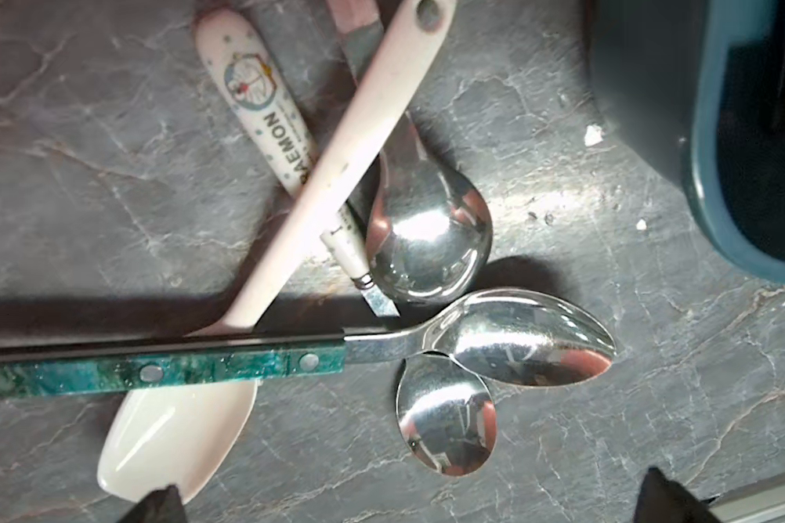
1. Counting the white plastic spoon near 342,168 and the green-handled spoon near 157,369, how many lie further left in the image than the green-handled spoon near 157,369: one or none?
None.
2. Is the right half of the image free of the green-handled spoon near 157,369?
Yes.
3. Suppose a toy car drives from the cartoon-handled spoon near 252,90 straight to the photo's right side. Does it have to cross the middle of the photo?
Yes.
